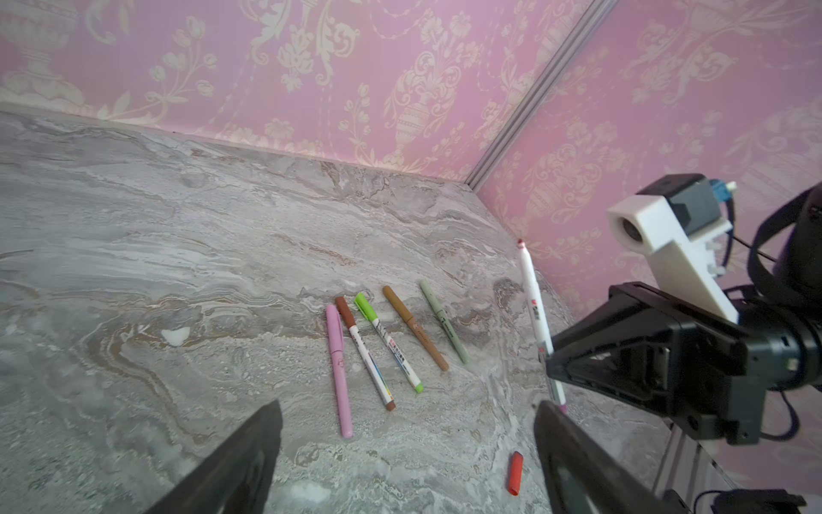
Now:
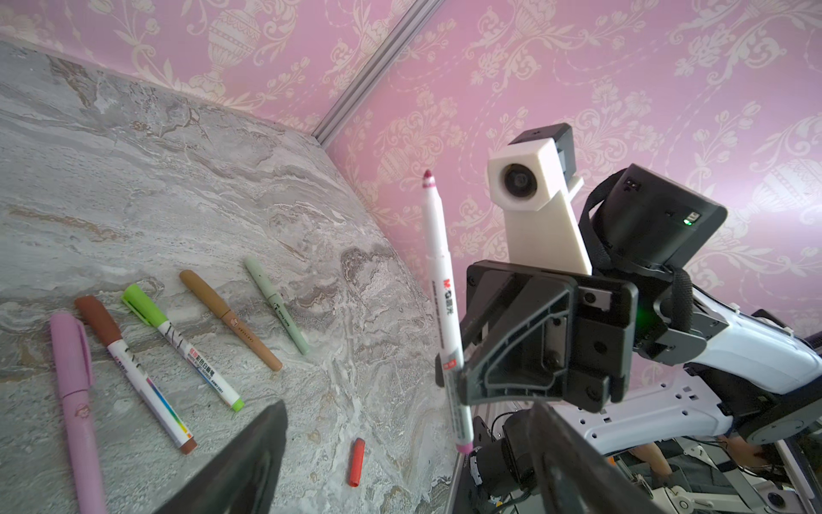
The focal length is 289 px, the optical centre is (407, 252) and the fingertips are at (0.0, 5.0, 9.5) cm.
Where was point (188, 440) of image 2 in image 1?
[391, 401]
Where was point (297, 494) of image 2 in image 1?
[463, 477]
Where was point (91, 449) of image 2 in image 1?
[345, 386]
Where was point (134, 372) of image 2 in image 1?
[362, 347]
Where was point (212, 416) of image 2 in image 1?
[403, 391]
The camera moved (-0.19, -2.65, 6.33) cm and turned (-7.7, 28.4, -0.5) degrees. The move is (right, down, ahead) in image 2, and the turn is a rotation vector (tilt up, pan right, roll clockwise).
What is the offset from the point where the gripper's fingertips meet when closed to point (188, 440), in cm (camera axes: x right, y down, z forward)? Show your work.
Match in image 1: (391, 401)
Lens distortion: small
Corrected for the turn = (391, 401) rotated by (7.7, -28.4, 0.5) degrees = (234, 373)
Disparity in y = 373 - 440 = -67 px
Pixels from centre = 373 - 252 = 121 px
Depth = (focal length · move down - pixels from centre · move ahead) / disparity = (289 · (-2.65) - 121 · 6.33) / (-67) = (-765.85 - 765.93) / (-67) = -1531.78 / (-67) = 22.9 cm
Right of the camera ≈ -17.5 cm
Down from the camera ≈ 14.0 cm
Offset = (right, down, depth) - fingertips = (-17.5, 14.0, 22.9) - (0.0, 5.0, 9.5) = (-17.5, 9.0, 13.4) cm
Would closing now pinch that exact spot? no
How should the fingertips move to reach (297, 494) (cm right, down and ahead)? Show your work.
Match in image 1: (463, 477)
Lens distortion: small
Corrected for the turn = (463, 477) rotated by (7.7, -28.4, 0.5) degrees = (316, 425)
Disparity in y = 425 - 494 = -69 px
Pixels from centre = 425 - 252 = 173 px
Depth = (focal length · move down - pixels from centre · move ahead) / disparity = (289 · (-2.65) - 173 · 6.33) / (-69) = (-765.85 - 1095.09) / (-69) = -1860.94 / (-69) = 27.0 cm
Right of the camera ≈ -10.3 cm
Down from the camera ≈ 21.2 cm
Offset = (right, down, depth) - fingertips = (-10.3, 21.2, 27.0) - (0.0, 5.0, 9.5) = (-10.3, 16.2, 17.5) cm
Would closing now pinch that exact spot? no
